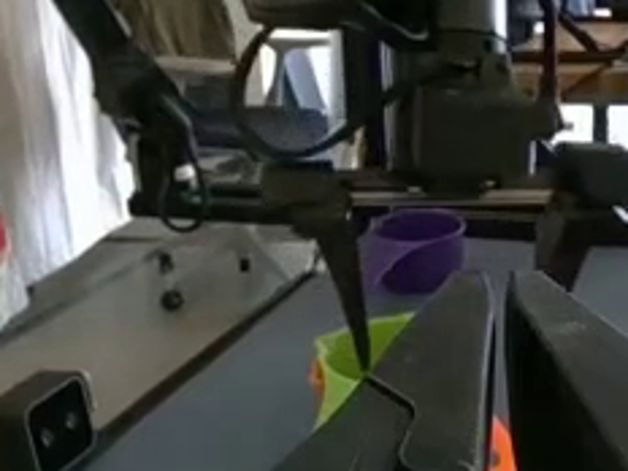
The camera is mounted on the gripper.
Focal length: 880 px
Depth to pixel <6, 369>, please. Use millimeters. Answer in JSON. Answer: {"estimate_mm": 3130}
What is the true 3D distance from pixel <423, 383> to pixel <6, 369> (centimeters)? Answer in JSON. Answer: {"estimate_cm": 325}
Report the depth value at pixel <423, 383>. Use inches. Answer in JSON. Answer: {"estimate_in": 3}
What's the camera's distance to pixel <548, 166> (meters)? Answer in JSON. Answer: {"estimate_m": 0.42}
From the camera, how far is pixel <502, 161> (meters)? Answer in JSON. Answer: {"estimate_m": 0.37}
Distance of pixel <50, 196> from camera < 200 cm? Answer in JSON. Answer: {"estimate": false}
